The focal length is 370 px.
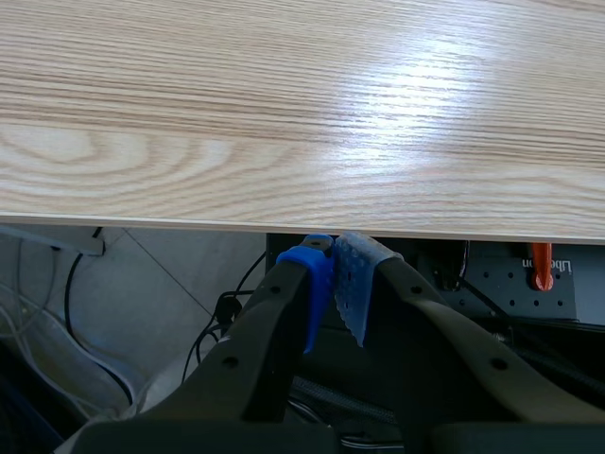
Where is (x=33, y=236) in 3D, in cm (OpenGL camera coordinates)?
(-43.9, -0.4, -59.4)

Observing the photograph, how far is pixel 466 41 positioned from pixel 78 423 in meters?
0.911

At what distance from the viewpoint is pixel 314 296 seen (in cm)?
11.1

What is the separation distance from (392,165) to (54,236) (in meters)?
0.661

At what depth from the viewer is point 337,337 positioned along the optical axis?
0.369 m

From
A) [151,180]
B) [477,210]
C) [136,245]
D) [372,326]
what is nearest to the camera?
[372,326]

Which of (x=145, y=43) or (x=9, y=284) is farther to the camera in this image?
(x=9, y=284)

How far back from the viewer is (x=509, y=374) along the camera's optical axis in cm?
6.3

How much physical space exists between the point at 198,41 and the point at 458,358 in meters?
0.157

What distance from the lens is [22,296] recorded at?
2.536 ft

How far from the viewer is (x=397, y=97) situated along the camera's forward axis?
170mm

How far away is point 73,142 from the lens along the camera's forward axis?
14.3 cm

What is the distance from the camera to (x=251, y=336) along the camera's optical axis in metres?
0.075

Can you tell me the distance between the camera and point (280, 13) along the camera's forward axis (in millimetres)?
166

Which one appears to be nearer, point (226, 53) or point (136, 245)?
point (226, 53)

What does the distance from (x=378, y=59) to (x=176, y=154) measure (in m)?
0.101

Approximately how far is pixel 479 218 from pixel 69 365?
0.878 metres

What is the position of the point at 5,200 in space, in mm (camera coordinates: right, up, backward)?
(-111, 12, -136)

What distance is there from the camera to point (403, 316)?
0.292ft

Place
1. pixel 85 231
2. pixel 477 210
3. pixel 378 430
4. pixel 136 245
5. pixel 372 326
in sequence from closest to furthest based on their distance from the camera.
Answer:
1. pixel 372 326
2. pixel 477 210
3. pixel 378 430
4. pixel 85 231
5. pixel 136 245

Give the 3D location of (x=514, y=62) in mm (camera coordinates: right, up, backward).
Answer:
(105, 86, -184)

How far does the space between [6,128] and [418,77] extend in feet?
0.568

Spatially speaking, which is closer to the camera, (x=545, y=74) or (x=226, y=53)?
(x=226, y=53)
